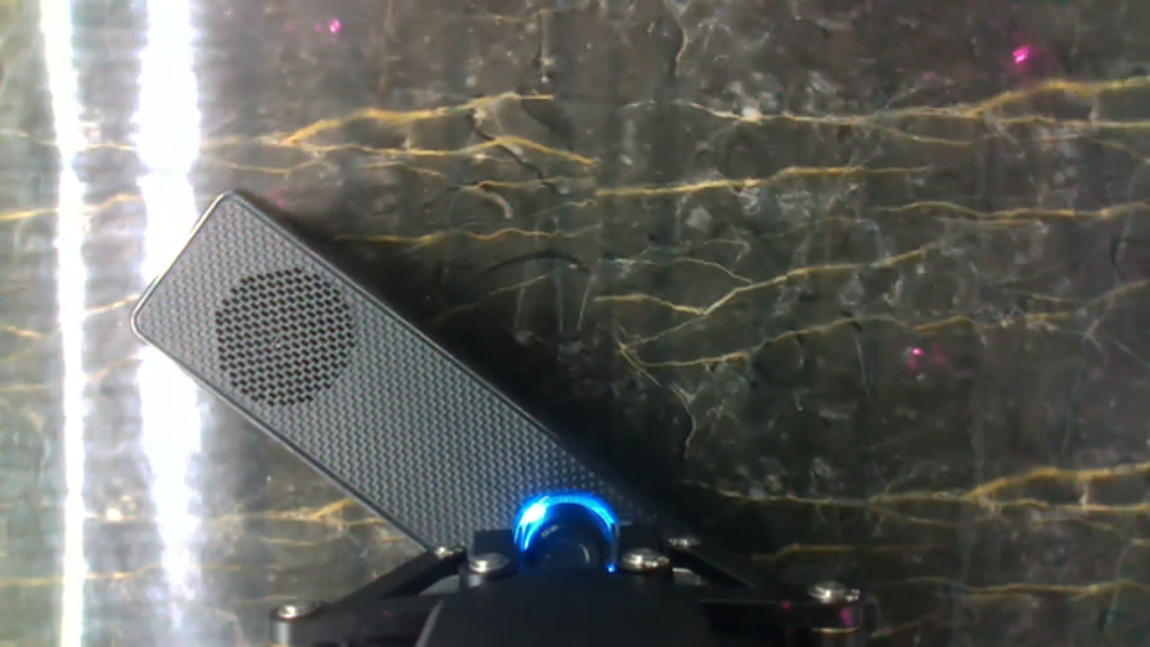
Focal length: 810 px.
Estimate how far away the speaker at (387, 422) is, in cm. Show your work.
Real size ≈ 5.4 cm
Edges: (340, 485), (442, 349)
Size in pixels = √((442 − 340)² + (485 − 349)²) = 170 px
Depth = focal length × real size ÷ size in pixels = 810 × 5.4 ÷ 170 = 25.7 cm
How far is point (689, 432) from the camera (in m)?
0.319
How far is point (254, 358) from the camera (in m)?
0.255
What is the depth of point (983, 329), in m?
0.317
